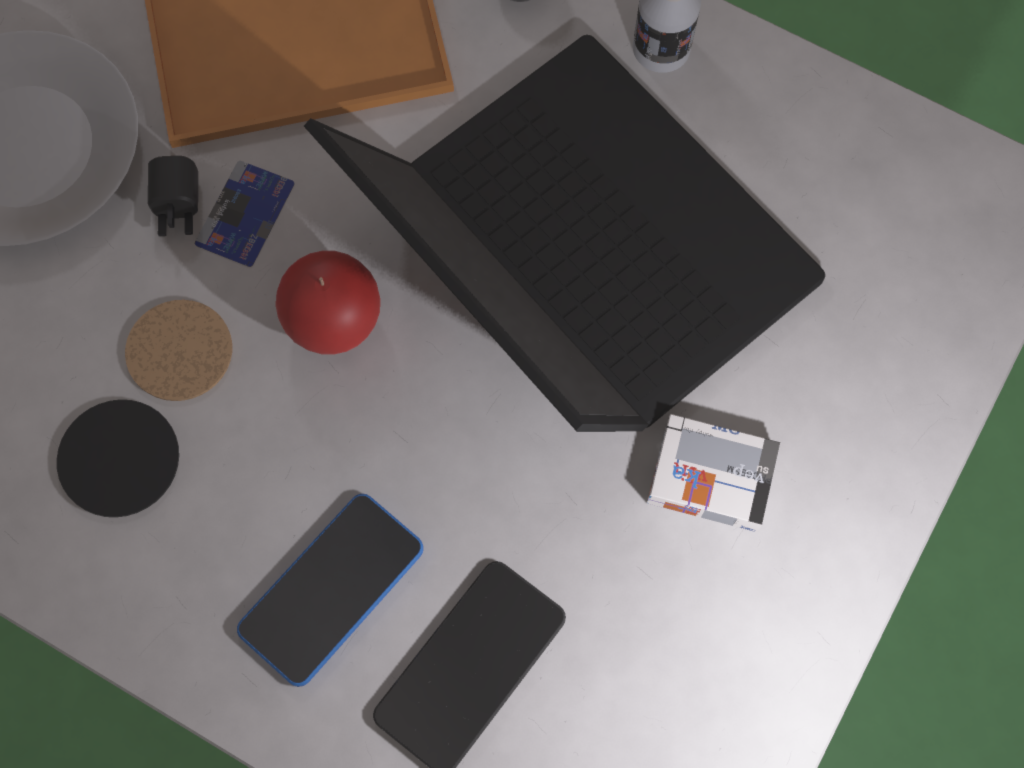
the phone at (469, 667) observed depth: 108.3 centimetres.
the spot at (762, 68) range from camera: 125.8 centimetres.
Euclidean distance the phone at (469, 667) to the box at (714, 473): 24.0 centimetres.
